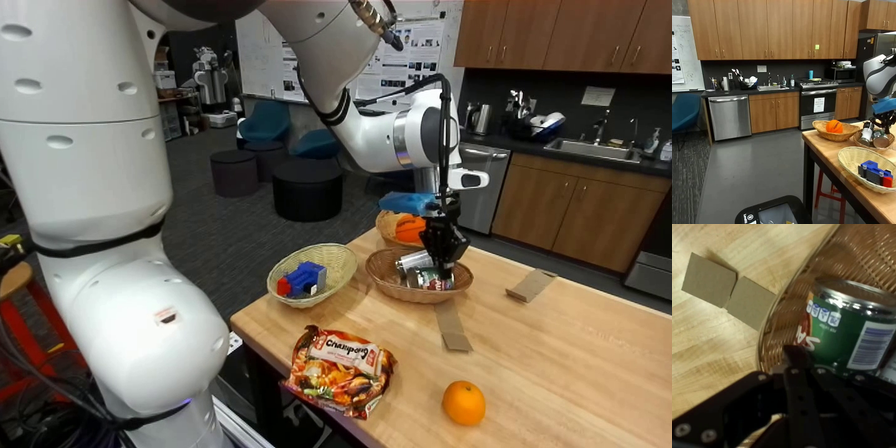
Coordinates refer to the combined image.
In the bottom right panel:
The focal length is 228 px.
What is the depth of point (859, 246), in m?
0.183
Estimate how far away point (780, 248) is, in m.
0.209
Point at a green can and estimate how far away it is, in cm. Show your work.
Position in the image: (834, 333)
Edge pixels: (806, 313), (890, 343)
Apparent size = sqrt((890 - 806)^2 + (343 - 313)^2) = 89 px
Real size: about 6.0 cm
Distance = focal length * real size / apparent size = 228 * 6.0 / 89 = 15.4 cm
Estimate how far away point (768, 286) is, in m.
0.226
